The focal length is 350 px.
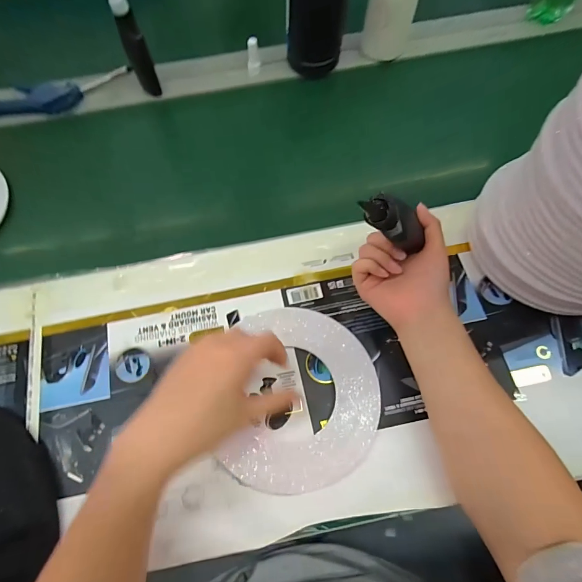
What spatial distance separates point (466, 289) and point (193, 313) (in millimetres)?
336

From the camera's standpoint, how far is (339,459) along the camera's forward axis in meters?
0.351

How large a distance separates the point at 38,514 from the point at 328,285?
1.265 feet

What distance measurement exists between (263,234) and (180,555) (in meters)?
0.650

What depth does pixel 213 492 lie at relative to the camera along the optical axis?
34.4cm

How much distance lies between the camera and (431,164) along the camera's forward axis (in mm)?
1017

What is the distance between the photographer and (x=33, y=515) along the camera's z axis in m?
0.304

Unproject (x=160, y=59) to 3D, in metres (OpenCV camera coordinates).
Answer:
(-0.369, -0.648, 1.006)

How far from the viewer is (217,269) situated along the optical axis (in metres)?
0.442

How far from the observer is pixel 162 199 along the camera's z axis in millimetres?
667

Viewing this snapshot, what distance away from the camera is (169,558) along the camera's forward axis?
12.45 inches

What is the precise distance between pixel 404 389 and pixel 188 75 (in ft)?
1.894

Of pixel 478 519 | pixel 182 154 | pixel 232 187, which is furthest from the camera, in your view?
pixel 232 187

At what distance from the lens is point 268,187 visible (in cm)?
79.0

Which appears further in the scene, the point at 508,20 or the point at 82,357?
the point at 508,20

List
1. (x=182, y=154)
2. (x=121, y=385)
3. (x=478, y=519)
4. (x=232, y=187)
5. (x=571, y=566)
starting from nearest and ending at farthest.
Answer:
(x=571, y=566) → (x=478, y=519) → (x=121, y=385) → (x=182, y=154) → (x=232, y=187)

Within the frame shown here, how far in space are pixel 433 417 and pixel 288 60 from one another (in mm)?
585

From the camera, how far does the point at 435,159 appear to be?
1013 mm

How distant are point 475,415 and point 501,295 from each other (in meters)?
0.181

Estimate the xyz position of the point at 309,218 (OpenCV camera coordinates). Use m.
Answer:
(0.044, -0.176, 0.881)

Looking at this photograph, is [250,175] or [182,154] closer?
[182,154]

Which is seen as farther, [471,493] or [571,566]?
[471,493]

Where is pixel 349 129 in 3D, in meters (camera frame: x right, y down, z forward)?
(0.132, -0.363, 0.826)
